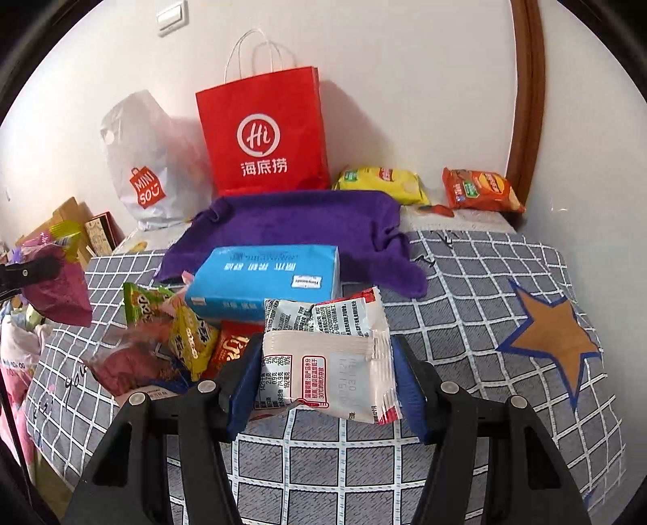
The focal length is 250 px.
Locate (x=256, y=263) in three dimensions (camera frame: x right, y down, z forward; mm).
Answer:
(-74, -12, 248)

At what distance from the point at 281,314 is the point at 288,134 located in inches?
14.93

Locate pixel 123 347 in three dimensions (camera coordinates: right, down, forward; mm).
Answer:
(-202, 72, 176)

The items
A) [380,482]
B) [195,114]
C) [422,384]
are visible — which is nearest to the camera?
[422,384]

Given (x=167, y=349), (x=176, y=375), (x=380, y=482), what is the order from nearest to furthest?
1. (x=380, y=482)
2. (x=176, y=375)
3. (x=167, y=349)

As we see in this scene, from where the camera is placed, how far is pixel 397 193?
44.4 cm

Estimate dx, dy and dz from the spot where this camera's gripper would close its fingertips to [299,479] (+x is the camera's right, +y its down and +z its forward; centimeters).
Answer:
(-2.4, 11.8, 1.1)

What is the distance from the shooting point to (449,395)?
0.069 meters

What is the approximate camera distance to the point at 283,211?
454 mm

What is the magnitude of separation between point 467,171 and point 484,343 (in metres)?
0.432

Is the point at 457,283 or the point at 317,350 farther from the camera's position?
the point at 457,283

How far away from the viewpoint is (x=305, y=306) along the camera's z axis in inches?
4.62

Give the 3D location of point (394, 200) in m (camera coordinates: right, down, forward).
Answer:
(0.113, -0.128, 0.408)

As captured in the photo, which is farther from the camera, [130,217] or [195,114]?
[130,217]

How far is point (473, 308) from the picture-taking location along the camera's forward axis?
0.253m

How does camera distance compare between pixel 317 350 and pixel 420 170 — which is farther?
pixel 420 170

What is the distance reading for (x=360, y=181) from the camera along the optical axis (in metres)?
0.453

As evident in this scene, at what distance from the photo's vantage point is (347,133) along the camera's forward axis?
472 millimetres

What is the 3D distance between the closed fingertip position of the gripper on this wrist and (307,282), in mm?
101

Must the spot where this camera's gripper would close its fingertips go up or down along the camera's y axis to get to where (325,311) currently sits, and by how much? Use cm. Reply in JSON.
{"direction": "up", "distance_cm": 1.9}

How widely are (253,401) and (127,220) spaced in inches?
35.72

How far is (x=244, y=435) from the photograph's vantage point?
0.534 ft

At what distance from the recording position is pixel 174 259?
1.007ft

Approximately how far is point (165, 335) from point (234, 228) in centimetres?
25.3

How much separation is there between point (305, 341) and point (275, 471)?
0.133 meters

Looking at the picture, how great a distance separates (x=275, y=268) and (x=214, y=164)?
0.337m

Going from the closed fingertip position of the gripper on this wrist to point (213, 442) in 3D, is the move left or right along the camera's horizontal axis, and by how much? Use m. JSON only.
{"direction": "left", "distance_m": 0.032}
